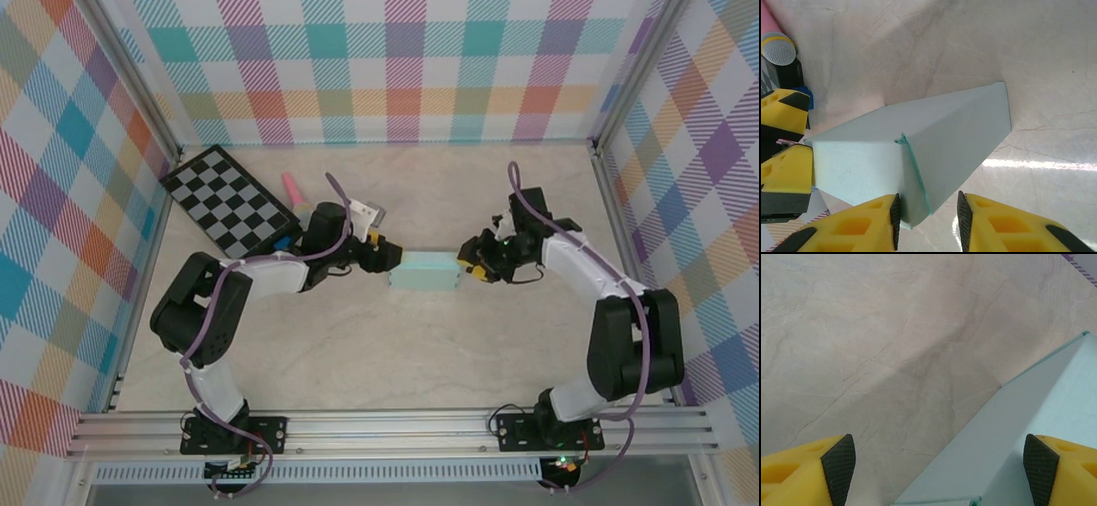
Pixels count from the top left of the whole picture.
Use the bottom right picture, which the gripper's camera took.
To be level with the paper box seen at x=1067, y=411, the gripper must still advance 2.6 cm.
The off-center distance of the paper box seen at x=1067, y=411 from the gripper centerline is 6.1 cm right.
